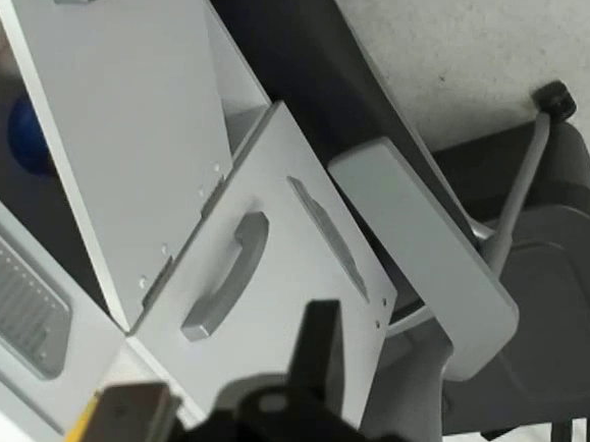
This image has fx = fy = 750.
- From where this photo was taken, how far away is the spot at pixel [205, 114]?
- 556 millimeters
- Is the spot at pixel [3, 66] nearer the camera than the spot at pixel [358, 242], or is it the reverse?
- the spot at pixel [3, 66]
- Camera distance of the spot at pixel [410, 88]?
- 1173 millimeters
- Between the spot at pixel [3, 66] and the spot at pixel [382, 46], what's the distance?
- 666 millimeters
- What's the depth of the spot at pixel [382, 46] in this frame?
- 1147 millimeters
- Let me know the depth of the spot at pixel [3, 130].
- 608 millimeters
